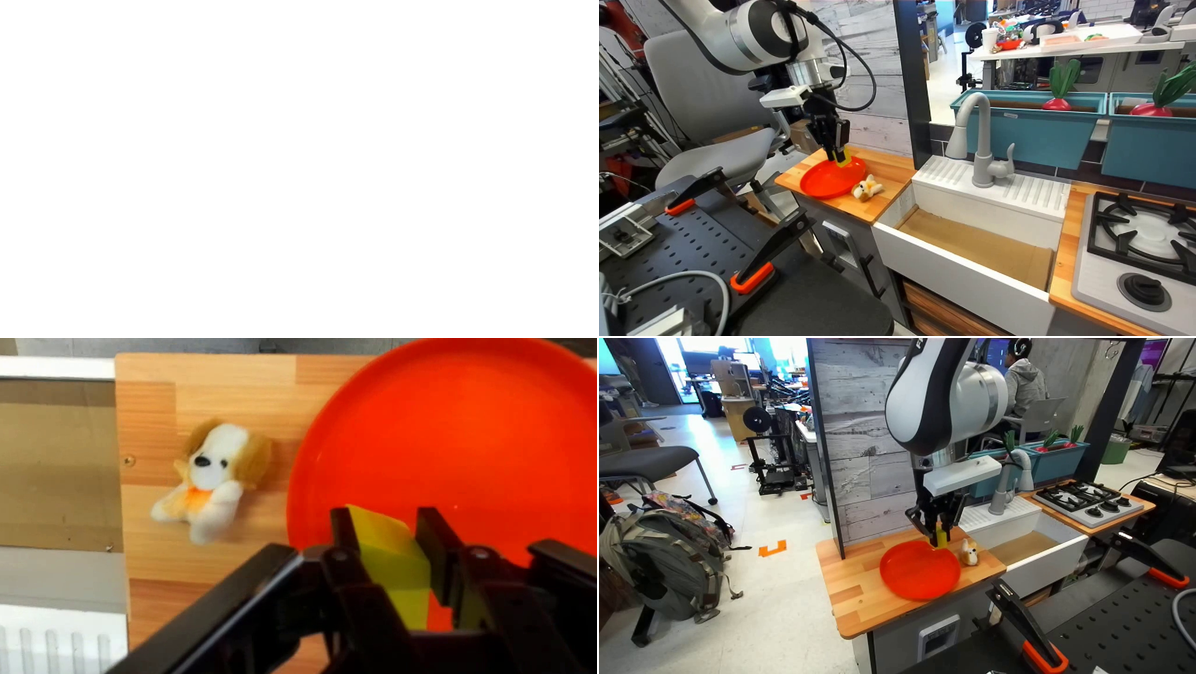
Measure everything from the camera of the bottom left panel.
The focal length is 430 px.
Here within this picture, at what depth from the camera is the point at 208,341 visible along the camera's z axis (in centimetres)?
78.9

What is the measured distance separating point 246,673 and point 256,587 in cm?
2.0

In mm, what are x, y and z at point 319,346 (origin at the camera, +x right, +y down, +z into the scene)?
(37, -288, 762)

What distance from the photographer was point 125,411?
0.257 metres

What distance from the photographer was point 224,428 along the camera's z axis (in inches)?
9.04

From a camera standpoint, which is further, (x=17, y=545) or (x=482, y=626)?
(x=17, y=545)

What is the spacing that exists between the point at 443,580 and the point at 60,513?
359 millimetres

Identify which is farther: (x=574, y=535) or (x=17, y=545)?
(x=17, y=545)

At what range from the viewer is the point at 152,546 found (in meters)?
0.273

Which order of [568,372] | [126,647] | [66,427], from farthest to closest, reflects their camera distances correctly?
[66,427], [126,647], [568,372]

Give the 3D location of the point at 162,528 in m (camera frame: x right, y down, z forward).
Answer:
(-0.084, 0.014, 0.270)

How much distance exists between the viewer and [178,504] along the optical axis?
234 millimetres

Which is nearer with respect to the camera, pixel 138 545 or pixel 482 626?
pixel 482 626

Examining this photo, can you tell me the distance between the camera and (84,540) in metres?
0.396

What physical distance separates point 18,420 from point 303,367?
26.4 cm

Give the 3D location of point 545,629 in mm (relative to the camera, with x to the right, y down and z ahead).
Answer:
(48, 24, 83)

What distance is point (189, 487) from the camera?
23.1cm

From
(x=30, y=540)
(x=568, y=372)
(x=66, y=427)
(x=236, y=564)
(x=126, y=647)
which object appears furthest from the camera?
(x=30, y=540)

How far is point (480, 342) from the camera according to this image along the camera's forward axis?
206 millimetres

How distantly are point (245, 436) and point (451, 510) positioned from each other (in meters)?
0.119

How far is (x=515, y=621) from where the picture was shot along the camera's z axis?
3.39 inches

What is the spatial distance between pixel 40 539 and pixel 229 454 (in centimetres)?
27.0
